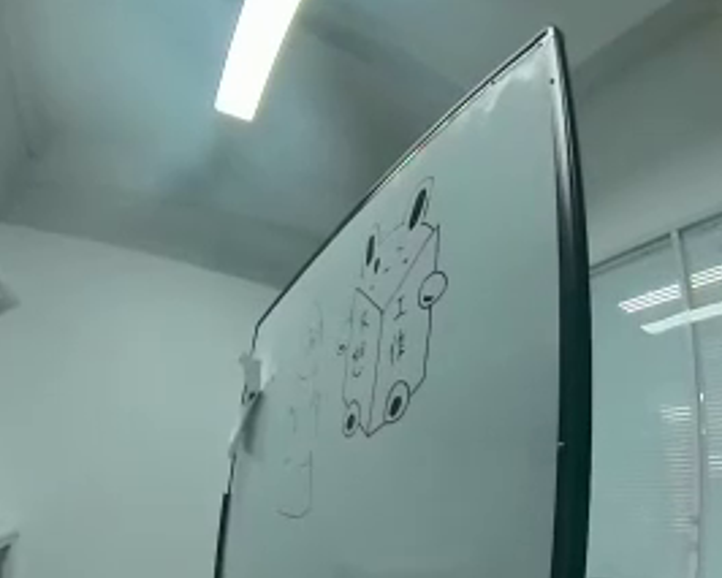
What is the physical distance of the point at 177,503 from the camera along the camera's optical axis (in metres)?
2.24

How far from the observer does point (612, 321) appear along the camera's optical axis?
5.991 ft

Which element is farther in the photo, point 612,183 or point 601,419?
point 612,183

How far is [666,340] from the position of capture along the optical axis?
5.013 ft

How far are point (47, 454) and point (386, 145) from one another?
3.02 meters

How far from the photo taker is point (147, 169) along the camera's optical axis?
3177mm

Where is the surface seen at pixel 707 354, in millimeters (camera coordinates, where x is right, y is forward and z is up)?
(1380, 1327, -158)

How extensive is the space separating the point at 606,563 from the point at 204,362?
261.2 centimetres

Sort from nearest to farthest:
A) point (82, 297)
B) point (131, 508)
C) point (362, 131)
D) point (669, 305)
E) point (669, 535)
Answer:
point (669, 535), point (669, 305), point (131, 508), point (82, 297), point (362, 131)

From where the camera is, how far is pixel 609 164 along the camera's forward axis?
2.28 metres

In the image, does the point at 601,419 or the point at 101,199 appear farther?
the point at 101,199

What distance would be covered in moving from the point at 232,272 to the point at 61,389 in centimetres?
136.9

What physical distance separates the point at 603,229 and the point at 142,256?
2.89 meters

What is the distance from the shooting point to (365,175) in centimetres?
344.9

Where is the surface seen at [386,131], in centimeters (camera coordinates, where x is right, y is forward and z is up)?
(16.5, 307.9, 113.2)

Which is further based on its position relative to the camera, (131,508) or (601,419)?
(131,508)

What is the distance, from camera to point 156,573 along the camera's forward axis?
1.99 metres

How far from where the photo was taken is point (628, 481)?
1.38 metres

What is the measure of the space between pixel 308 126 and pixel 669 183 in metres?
2.30

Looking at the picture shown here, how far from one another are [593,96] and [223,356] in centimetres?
302.0

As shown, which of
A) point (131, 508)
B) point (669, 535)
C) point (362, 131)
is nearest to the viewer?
point (669, 535)

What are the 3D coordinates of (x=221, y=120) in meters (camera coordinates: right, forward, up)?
(-0.975, 3.017, 1.214)

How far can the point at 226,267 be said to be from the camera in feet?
10.05
